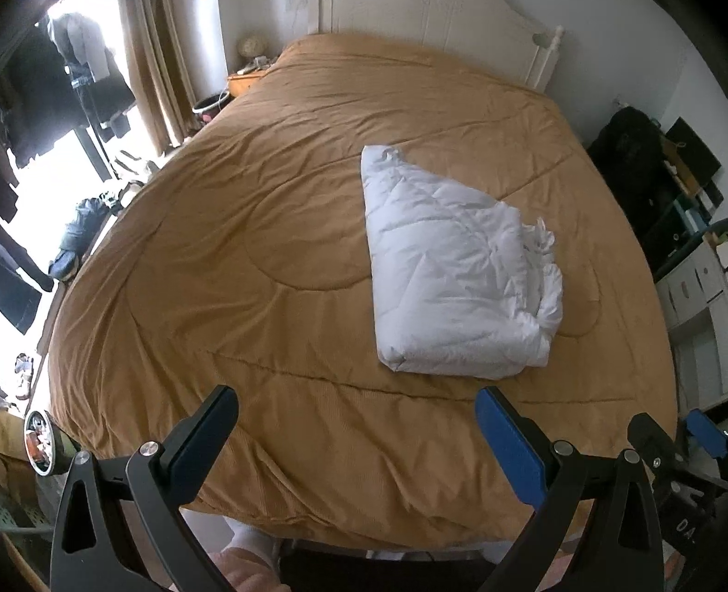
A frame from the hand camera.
Which has the lower depth value, the white quilted garment at (460, 271) or the tan bedspread at (252, 252)?
1) the white quilted garment
2) the tan bedspread
Answer:
1) the white quilted garment
closest to cam between the nightstand at (242, 82) and the surface at (264, 474)?
1) the nightstand at (242, 82)
2) the surface at (264, 474)
Answer:
2) the surface at (264, 474)
How far away does the surface at (382, 89) sit from the point where this was shot?
1) 0.34 m
2) 0.56 m
3) 0.91 m
4) 1.49 m
Answer:
3) 0.91 m
I'd like to know the distance between the white quilted garment at (460, 271) and the surface at (414, 208).
1) 0.06 m
2) 0.19 m
3) 0.09 m
4) 0.13 m
Answer:
4) 0.13 m
